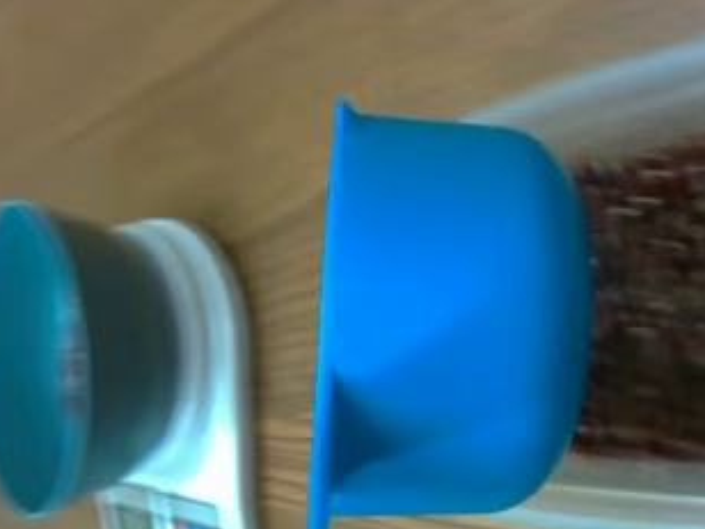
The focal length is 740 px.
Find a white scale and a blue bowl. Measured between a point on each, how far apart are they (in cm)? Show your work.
White scale: pixel (177, 520), depth ≈ 44.0 cm
Blue bowl: pixel (72, 308), depth ≈ 33.3 cm
Gap across the image ≈ 12.0 cm
Depth gap = 44.0 − 33.3 = 10.7 cm
Total distance = √(gap across the image² + depth gap²) = √(12.0² + 10.7²) = 16.1 cm
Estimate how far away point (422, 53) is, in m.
0.316
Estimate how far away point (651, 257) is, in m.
0.216
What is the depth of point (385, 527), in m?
0.345
